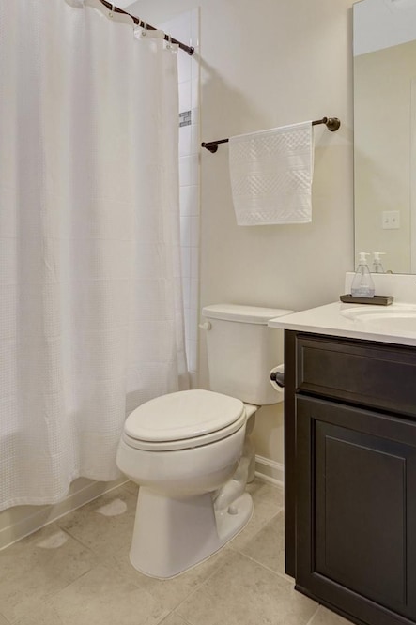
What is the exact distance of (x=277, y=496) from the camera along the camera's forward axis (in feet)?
6.13

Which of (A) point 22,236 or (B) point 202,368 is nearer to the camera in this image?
(A) point 22,236

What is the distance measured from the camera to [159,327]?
1.87 meters

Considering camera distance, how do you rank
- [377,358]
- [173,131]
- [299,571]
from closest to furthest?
[377,358]
[299,571]
[173,131]

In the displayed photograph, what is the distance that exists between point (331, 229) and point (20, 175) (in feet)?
3.77

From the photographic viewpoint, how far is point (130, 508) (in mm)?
1827

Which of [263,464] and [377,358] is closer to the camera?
[377,358]

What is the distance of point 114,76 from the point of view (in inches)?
63.0

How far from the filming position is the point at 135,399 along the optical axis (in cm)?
186

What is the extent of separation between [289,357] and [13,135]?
111cm

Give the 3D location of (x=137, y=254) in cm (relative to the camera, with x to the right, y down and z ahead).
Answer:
(-30, -25, 180)

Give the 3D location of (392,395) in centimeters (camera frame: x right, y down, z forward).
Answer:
(44, 19, 105)

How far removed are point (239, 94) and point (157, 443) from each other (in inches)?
58.3

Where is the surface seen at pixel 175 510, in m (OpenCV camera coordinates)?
(-0.11, 0.63, 1.47)

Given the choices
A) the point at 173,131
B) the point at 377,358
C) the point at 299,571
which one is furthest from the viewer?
the point at 173,131

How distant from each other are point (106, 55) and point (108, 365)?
1201 millimetres

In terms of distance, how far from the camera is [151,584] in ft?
4.69

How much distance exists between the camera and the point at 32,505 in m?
1.63

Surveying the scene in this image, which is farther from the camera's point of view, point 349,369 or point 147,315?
point 147,315

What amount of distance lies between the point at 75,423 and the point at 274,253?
1028 mm

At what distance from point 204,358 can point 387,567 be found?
118 centimetres

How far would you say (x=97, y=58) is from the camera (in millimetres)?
1508

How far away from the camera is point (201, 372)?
2.14 m
